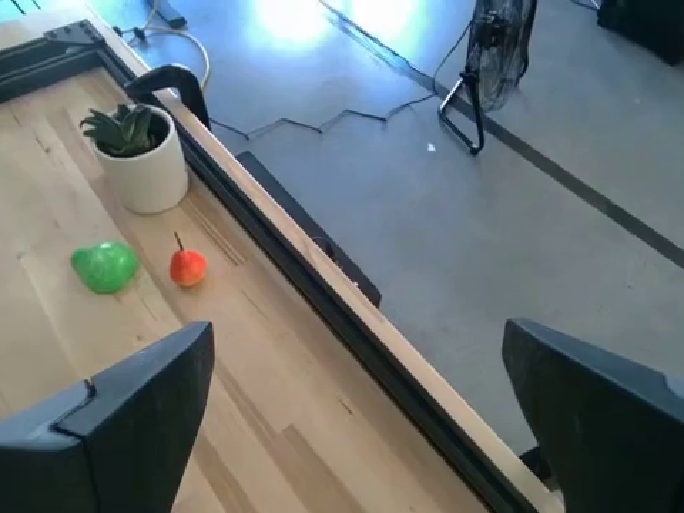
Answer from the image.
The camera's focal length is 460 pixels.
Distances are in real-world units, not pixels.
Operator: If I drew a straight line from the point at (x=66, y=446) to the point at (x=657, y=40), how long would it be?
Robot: 284.2cm
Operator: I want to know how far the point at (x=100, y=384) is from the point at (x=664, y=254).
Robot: Approximately 184.8cm.
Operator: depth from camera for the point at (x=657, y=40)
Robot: Estimated at 221.7cm.
